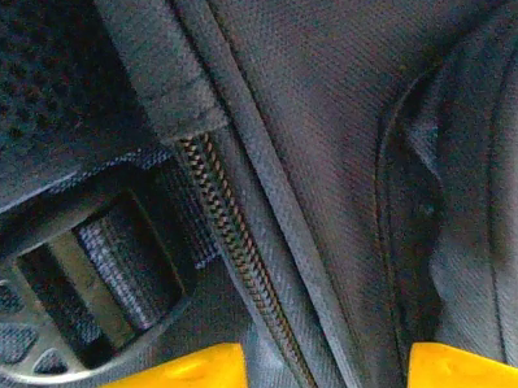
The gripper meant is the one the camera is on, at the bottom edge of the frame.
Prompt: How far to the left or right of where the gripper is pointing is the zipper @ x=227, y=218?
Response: left by 1.8 cm

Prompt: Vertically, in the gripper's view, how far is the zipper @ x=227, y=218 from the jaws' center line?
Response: up by 2.7 cm

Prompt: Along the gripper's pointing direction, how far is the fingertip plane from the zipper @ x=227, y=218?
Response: 0.9 cm

